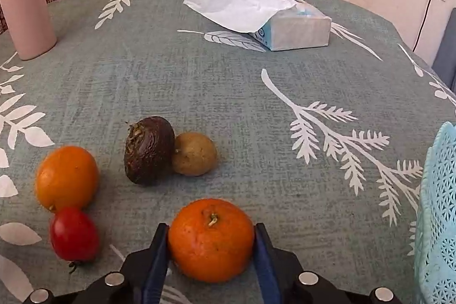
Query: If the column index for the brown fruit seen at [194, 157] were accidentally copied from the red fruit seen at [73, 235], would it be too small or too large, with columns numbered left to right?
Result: too small
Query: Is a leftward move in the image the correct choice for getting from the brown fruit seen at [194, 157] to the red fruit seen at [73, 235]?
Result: yes
